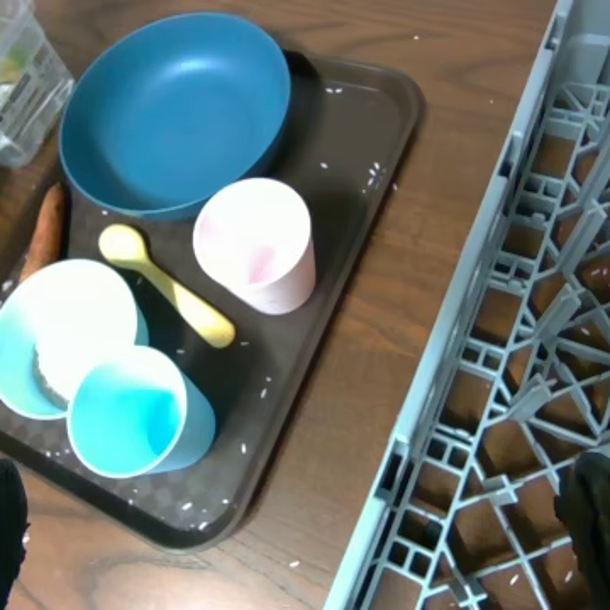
> how much further does the gripper need to advance to be level with the black tray at x=354, y=104
approx. 42.6 cm
> To center the gripper on the black tray at x=354, y=104, go left or right?
right
